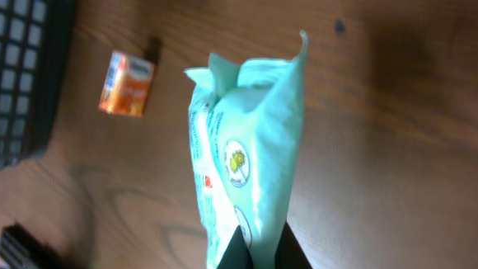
In the picture, is the small orange box at [130, 73] further left or further right than the packet at [246, 110]?
left
With the camera as the reference point, is the packet at [246, 110] farther or closer than the small orange box at [130, 73]?
closer
